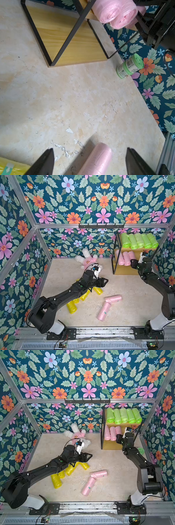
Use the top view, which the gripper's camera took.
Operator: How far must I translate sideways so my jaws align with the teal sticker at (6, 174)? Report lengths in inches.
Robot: Left: 4.7 in
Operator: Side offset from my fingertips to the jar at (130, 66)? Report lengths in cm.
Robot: Right: 16.5 cm
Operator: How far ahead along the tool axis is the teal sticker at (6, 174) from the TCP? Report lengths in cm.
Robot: 2.8 cm
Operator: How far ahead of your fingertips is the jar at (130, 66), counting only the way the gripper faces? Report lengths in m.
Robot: 0.416 m
